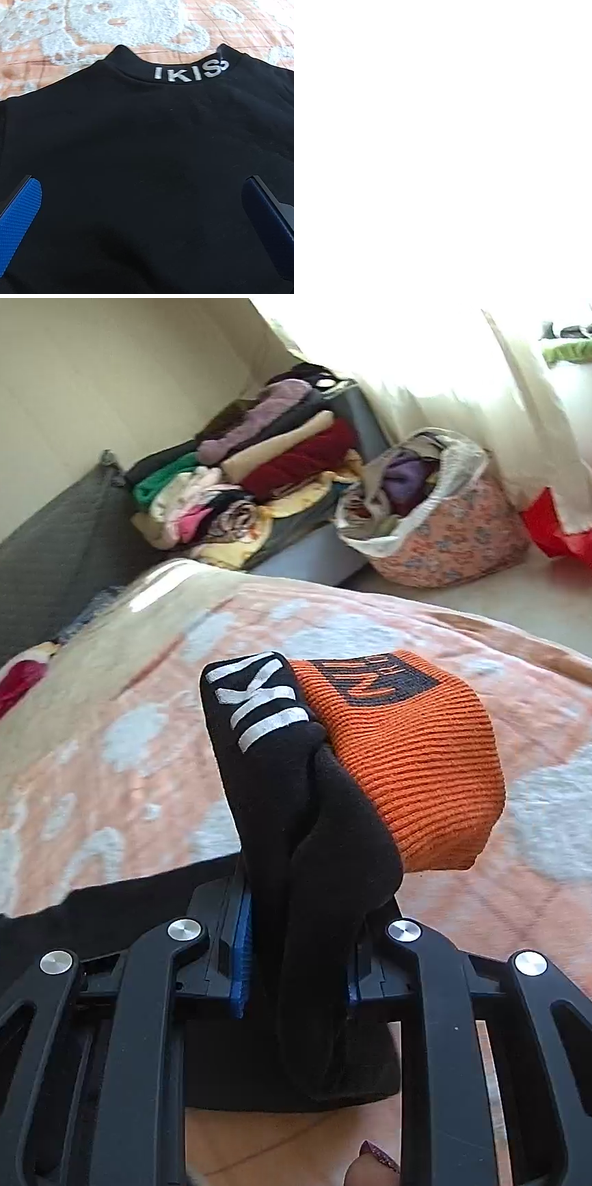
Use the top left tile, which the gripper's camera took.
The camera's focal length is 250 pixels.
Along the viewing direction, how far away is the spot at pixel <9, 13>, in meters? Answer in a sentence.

From where the picture was taken, the spot at pixel <9, 13> is about 0.308 m away.

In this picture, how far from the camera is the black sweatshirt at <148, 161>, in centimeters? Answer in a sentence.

The black sweatshirt at <148, 161> appears at a camera distance of 19.3 cm.

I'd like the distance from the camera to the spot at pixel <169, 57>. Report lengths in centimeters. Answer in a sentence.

The spot at pixel <169, 57> is at a depth of 27.7 cm.

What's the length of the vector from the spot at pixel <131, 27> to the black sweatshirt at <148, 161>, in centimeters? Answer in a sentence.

The spot at pixel <131, 27> and the black sweatshirt at <148, 161> are 20.5 cm apart.

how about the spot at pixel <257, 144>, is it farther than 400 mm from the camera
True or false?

false

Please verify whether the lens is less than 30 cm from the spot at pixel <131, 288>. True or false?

true

